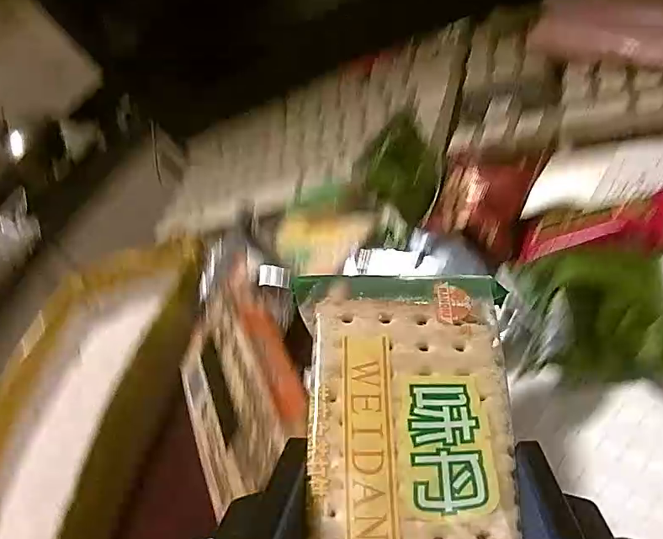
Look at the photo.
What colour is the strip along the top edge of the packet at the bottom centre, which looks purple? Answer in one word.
Green
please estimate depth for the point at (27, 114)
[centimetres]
138.6cm
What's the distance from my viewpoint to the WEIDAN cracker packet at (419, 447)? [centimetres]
10.8cm
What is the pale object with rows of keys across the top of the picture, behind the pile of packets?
A computer keyboard
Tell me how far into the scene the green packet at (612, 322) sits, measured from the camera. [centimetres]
12.7cm
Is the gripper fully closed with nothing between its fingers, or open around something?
Open around a packet
